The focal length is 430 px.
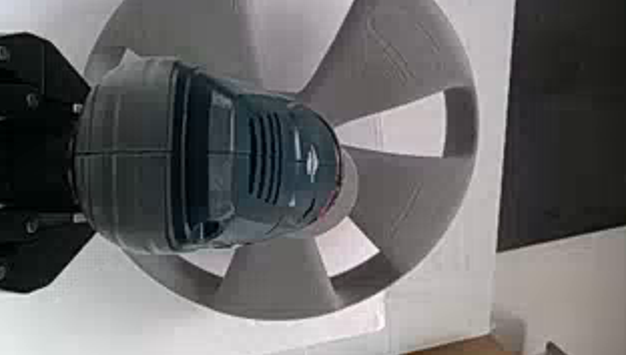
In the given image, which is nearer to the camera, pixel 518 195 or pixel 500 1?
pixel 500 1

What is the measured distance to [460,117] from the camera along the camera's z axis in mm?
334

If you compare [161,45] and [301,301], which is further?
[301,301]

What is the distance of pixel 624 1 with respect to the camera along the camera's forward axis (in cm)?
115.1

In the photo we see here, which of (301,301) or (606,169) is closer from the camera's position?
(301,301)

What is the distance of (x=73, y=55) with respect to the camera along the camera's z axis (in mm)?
324

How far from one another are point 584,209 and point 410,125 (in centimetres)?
71.0

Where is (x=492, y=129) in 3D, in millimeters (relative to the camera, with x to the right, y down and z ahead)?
(454, -124, 1135)

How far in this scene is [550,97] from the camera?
1187mm

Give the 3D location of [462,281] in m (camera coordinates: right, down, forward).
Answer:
(0.415, 0.291, 1.259)

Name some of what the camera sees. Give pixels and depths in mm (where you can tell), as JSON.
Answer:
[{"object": "wheel", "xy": [426, 39], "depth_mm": 287}, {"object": "drill", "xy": [265, 159]}]

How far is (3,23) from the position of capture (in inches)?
11.95

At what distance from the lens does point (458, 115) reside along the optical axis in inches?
13.14

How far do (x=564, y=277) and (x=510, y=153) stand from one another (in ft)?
1.792

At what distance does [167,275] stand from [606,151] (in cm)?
138.8

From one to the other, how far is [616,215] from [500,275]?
415 mm

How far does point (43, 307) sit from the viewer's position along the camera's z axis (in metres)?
0.373

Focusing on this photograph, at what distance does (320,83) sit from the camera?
0.301 metres
